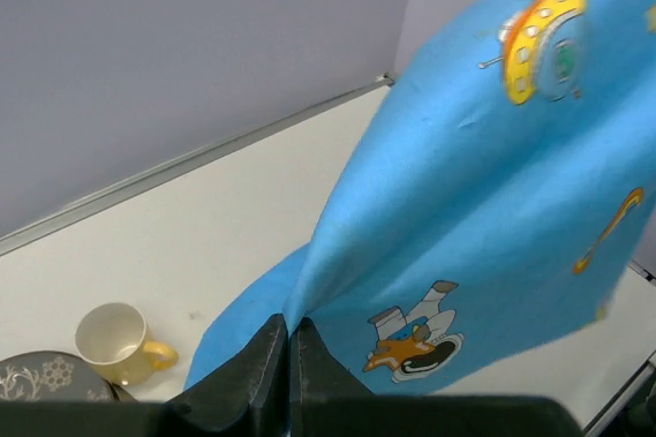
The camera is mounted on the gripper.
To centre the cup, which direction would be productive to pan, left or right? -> Left
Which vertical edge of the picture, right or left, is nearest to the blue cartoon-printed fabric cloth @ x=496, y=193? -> Right
